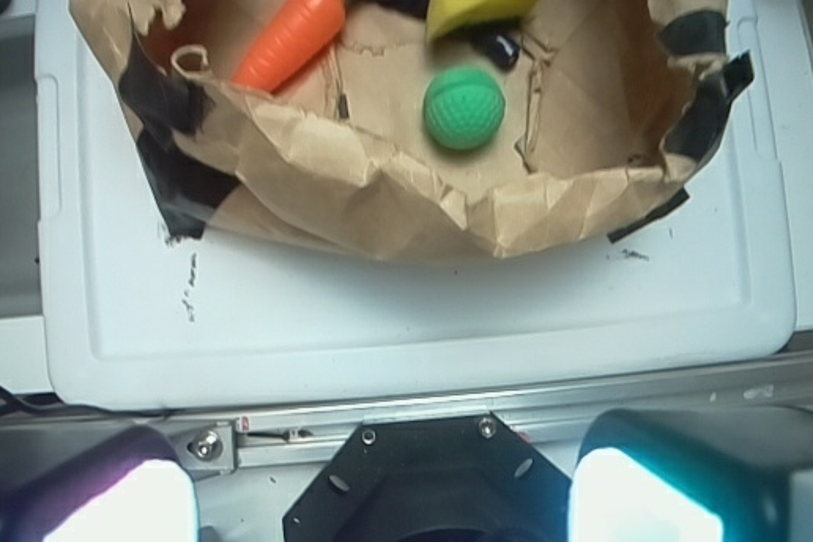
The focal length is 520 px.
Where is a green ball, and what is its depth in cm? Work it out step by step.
Location: (464, 109)
Opposite edges: (464, 66), (464, 152)
Size in the image = 152 - 66 = 86 px
Actual size: about 4.0 cm
Distance from the camera = focal length * actual size / size in the image = 520 * 4.0 / 86 = 24.2 cm
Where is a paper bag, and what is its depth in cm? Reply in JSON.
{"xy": [358, 188], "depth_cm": 16.8}
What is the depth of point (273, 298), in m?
0.27
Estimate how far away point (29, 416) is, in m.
0.28
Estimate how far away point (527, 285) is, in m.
0.27
